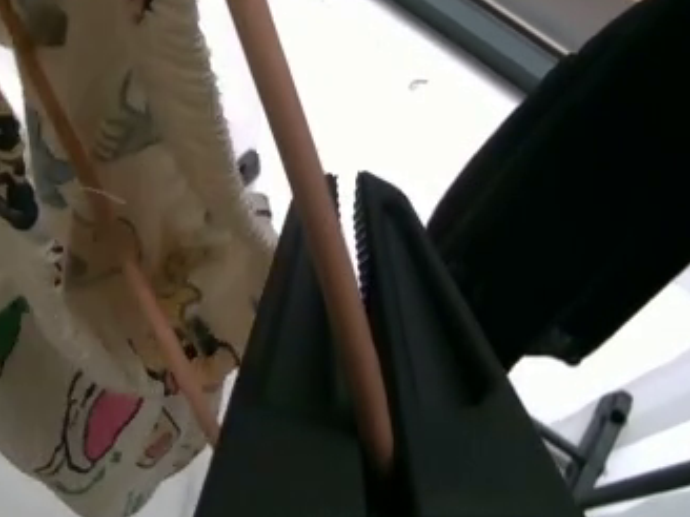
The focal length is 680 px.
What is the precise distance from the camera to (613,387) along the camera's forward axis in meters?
1.151

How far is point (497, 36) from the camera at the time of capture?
136.4cm

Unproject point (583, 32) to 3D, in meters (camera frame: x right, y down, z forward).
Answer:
(0.446, -0.425, 1.285)

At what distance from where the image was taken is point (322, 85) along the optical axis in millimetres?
1321

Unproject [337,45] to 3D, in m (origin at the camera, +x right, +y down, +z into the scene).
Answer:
(-0.016, -0.438, 1.370)

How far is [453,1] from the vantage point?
138.1 cm

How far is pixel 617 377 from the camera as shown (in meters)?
1.162

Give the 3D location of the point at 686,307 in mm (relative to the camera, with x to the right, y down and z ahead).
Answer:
(595, 84, 1245)

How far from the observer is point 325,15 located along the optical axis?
1400mm

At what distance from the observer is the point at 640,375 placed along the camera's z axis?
3.841 ft

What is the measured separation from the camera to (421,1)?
138.8 cm

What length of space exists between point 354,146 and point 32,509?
797 millimetres

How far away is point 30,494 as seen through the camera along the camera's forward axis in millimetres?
921
